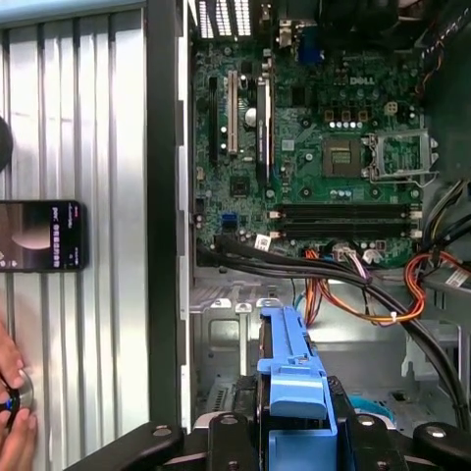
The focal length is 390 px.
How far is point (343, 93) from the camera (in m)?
0.413
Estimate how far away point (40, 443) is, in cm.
43.8
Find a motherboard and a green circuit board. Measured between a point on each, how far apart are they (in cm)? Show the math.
Motherboard: pixel (313, 157), depth: about 41.9 cm
Green circuit board: pixel (343, 98), depth: about 41.8 cm
Gap in the image plane: about 7.2 cm
Depth gap = 41.9 - 41.8 = 0.1 cm
Total distance = sqrt(gap in the image plane^2 + depth gap^2) = sqrt(7.2^2 + 0.1^2) = 7.2 cm
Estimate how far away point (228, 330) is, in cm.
43.5
